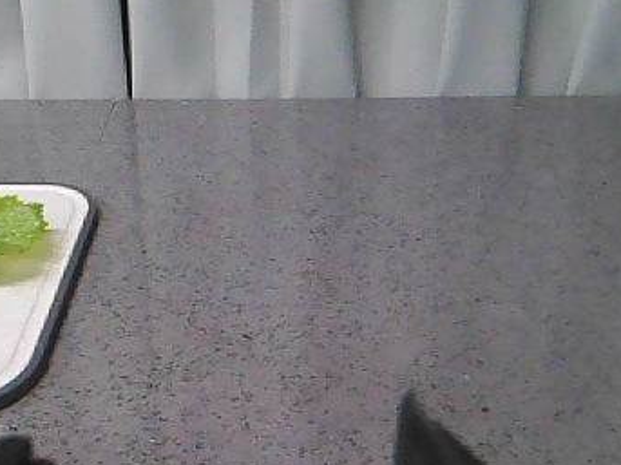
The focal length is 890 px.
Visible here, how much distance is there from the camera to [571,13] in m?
0.772

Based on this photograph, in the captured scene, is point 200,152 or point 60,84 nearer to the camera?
point 200,152

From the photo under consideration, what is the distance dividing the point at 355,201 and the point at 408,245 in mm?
65

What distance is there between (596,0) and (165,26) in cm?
34.9

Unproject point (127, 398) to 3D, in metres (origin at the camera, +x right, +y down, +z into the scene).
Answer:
(-0.089, 0.082, 0.429)

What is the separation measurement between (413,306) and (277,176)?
18.6cm

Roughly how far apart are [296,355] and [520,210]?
22.3 centimetres

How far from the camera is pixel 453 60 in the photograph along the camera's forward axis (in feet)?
2.570

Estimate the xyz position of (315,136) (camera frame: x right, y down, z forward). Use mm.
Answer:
(4, -77, 719)

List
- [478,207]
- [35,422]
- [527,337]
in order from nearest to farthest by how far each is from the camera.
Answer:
[35,422]
[527,337]
[478,207]

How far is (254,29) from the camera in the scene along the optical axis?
770mm

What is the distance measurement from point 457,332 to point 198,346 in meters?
0.138

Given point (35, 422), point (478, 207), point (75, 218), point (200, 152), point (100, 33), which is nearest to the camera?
point (35, 422)

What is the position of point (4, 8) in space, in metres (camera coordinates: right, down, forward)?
(-0.264, -0.195, 0.753)

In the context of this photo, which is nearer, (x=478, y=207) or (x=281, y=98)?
(x=478, y=207)

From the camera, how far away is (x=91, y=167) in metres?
0.659

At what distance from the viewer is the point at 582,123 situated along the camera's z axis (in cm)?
74.9

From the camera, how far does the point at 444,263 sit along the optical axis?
0.551 metres

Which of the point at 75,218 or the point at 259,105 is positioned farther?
the point at 259,105

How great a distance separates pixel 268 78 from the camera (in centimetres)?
79.5

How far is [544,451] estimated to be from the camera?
1.351ft

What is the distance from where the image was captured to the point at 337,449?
15.94 inches

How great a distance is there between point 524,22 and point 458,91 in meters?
0.075
